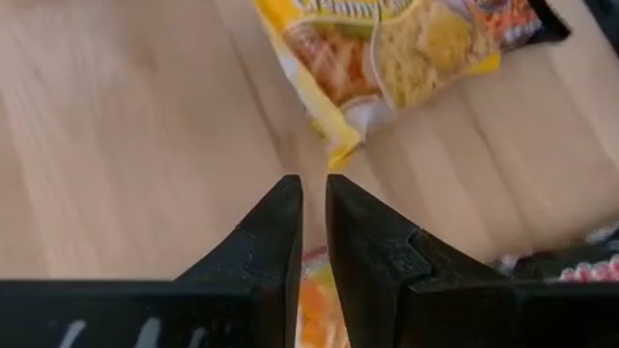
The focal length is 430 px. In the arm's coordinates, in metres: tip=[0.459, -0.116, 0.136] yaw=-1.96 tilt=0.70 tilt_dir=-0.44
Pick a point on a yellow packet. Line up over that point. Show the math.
Yellow packet: at (377, 35)
Where the gripper would land: (288, 242)
Error right in the image ≈ 0.032 m
Error up in the image ≈ 0.074 m
Image right, in the arm's axes = (cos(yaw), sin(yaw)) = (cos(-1.96), sin(-1.96)) = (-0.379, -0.925)
Image up, in the arm's axes = (-sin(yaw), cos(yaw)) = (0.925, -0.379)
Move = error right × image right + error up × image up = 0.032 × (-0.379, -0.925) + 0.074 × (0.925, -0.379) = (0.056, -0.058) m
Target = tip + move = (0.459, -0.116) + (0.056, -0.058) = (0.515, -0.174) m
Distance to move = √(0.056² + (-0.058)²) = 0.081 m
Already lined up (within 0.02 m)? 0.081 ≥ 0.02, so no
